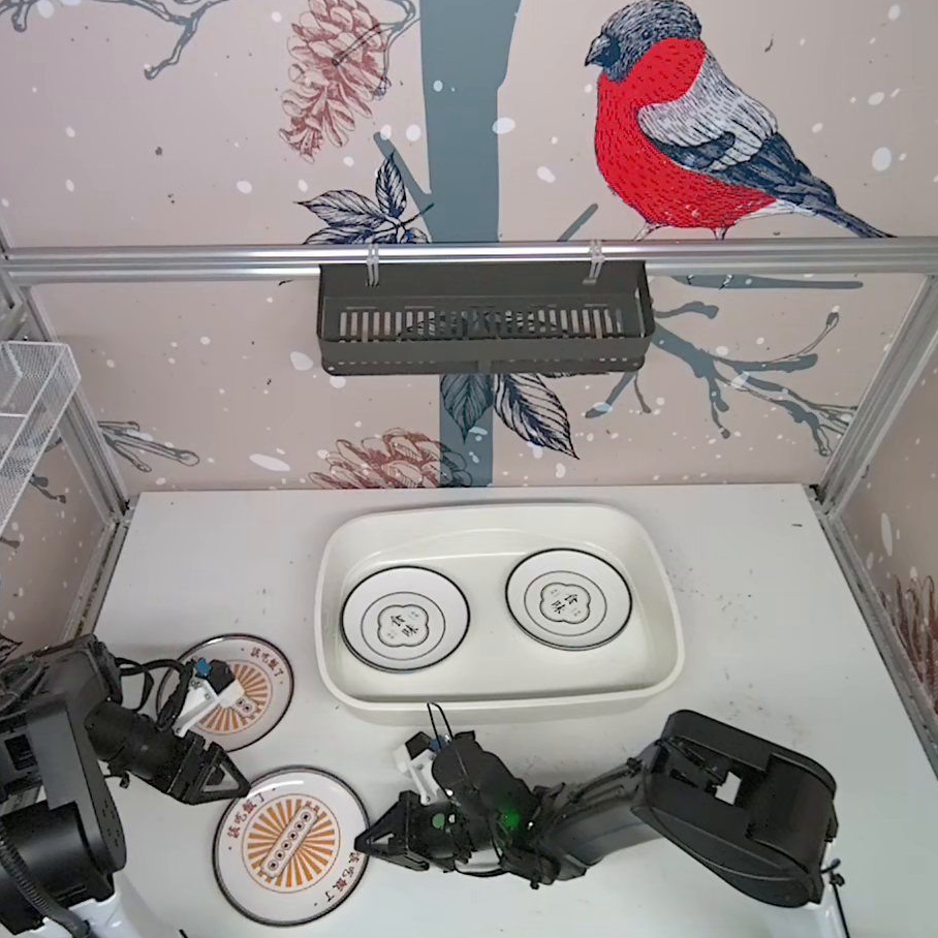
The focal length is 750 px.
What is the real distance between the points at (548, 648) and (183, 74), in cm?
80.7
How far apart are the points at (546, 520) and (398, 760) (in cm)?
41.2
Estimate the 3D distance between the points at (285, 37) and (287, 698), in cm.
75.9
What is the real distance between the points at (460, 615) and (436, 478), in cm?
29.8
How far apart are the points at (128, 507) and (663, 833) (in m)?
1.034
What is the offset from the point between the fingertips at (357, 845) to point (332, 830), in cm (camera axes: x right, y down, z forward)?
-3.2, -1.2, 1.5
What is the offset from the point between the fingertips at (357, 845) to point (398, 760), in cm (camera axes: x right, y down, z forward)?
4.6, -9.3, 1.8
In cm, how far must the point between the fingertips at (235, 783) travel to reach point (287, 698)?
14.3
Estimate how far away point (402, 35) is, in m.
0.794
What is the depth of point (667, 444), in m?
1.213
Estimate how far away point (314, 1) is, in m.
0.771
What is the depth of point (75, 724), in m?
0.515
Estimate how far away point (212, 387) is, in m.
1.117
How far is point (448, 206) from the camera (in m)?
0.931
